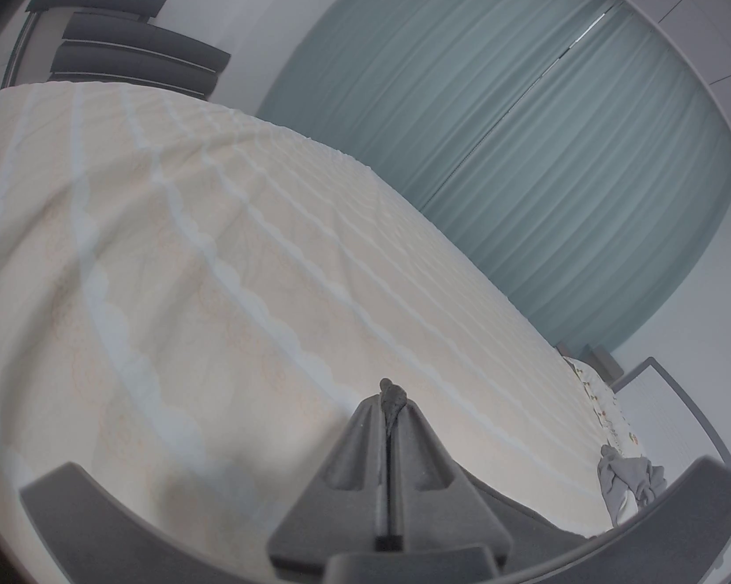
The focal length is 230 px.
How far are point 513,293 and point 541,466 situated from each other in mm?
1309

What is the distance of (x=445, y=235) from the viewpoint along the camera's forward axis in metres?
1.32

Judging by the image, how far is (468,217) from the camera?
123.5 cm

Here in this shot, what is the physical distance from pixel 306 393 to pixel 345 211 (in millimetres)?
306

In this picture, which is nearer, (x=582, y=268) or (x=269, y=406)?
(x=269, y=406)

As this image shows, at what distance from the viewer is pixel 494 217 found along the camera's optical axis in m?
1.17

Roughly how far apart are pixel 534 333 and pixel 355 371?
1.05 m

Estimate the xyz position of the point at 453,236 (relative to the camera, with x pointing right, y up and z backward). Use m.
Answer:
(0.536, 0.337, -1.304)

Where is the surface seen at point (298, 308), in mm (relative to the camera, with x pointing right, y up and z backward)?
(-47, -12, -158)

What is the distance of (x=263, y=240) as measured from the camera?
0.599ft

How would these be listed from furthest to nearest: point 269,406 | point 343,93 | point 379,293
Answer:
1. point 343,93
2. point 379,293
3. point 269,406

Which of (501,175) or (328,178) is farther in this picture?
(501,175)

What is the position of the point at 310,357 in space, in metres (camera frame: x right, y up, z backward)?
(-0.034, -0.040, -0.136)

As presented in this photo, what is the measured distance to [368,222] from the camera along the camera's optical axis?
39.5cm

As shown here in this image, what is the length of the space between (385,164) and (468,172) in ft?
1.71

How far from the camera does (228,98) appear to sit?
1280mm

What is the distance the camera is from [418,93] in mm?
1088

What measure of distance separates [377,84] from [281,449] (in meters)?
1.78

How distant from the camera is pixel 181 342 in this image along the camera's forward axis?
3.63 inches

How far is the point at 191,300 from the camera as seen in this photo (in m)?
0.11

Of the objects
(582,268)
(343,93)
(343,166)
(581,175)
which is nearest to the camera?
(343,166)

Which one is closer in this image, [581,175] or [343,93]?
[581,175]

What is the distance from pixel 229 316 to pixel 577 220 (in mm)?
1616
